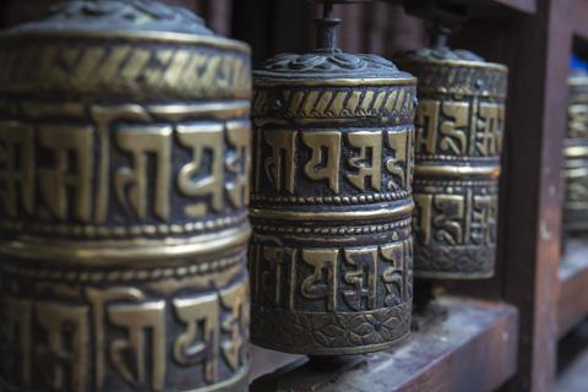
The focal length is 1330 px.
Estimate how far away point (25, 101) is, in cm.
98.0
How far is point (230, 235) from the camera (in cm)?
102.7
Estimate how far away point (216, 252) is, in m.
1.017
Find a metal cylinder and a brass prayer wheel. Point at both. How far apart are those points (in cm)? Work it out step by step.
Metal cylinder: pixel (331, 203), depth ~ 118.1 cm
Brass prayer wheel: pixel (456, 161), depth ~ 143.3 cm
Difference in the image plane ~ 14.8 cm
Depth difference = 143.3 - 118.1 = 25.2 cm
Distance = sqrt(difference in the image plane**2 + depth difference**2) = sqrt(14.8**2 + 25.2**2) = 29.2 cm
